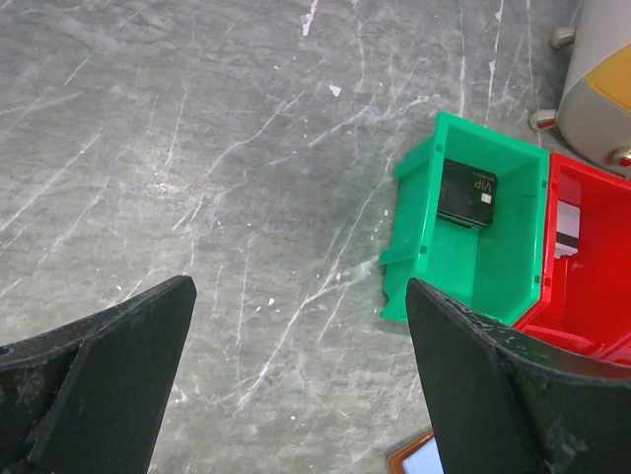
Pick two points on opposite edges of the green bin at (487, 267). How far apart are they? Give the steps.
True span ≈ 13.1 cm
Opposite edges: (395, 214), (544, 224)
Apparent span = √((544 - 395)² + (224 - 214)²) = 149 px
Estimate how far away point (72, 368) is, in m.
0.074
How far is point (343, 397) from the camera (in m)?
0.349
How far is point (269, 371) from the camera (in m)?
0.336
